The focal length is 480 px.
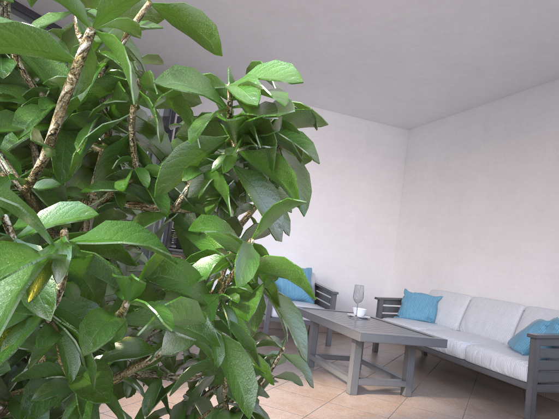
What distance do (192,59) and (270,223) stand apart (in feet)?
17.4

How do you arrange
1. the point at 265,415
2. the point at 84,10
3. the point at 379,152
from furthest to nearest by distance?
the point at 379,152 > the point at 265,415 > the point at 84,10

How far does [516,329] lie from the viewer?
4.24 meters

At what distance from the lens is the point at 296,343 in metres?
0.32

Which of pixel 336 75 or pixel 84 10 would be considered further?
pixel 336 75

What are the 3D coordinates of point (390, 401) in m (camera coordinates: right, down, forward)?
(0.78, 1.35, 3.41)

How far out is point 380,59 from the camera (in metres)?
4.65

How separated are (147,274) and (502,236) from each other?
5.21 m

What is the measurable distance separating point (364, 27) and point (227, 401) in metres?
4.12

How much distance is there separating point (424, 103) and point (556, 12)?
2.22 meters

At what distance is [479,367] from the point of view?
386 centimetres

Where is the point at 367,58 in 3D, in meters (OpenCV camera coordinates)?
(0.85, -1.46, 4.67)

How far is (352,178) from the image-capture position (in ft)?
21.4

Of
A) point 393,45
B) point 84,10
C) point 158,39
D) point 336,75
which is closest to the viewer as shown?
point 84,10

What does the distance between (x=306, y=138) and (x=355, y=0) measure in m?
3.74

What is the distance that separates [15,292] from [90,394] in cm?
10

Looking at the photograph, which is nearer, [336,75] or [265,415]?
[265,415]

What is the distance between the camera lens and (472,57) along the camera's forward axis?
14.3 feet

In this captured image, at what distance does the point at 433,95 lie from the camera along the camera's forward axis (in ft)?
17.7

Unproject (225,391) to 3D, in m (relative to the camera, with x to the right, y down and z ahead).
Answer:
(-0.04, 0.15, 0.39)

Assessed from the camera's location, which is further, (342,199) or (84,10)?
(342,199)

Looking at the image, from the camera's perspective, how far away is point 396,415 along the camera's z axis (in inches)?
121

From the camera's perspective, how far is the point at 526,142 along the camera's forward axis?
481 cm
